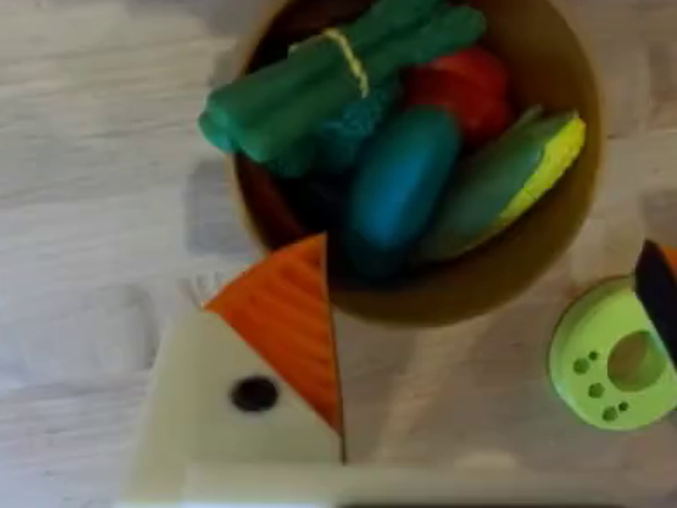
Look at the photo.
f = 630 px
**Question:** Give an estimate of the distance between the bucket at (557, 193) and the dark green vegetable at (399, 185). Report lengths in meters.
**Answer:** 0.067

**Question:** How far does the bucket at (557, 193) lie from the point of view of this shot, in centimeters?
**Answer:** 25.1

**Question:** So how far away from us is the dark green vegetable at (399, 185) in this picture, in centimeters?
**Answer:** 23.2

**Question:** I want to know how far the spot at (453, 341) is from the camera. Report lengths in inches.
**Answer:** 13.9

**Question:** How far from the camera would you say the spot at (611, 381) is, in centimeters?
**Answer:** 36.1

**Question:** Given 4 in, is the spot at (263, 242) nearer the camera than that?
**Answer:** No

